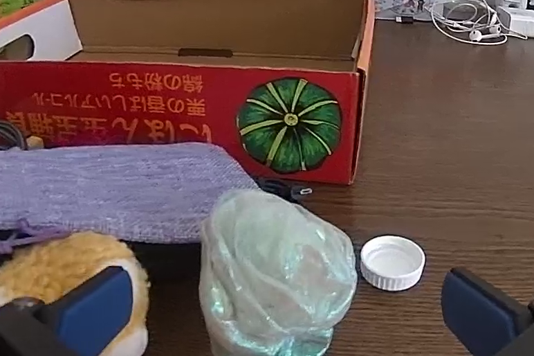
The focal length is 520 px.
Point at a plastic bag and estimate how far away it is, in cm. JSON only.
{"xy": [279, 274], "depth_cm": 16.5}
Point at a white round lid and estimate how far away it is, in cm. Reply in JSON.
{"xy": [393, 262], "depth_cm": 22.9}
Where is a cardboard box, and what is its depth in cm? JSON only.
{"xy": [259, 74], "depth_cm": 27.2}
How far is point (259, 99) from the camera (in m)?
0.280
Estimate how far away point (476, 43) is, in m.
0.569
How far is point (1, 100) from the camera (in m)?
0.311
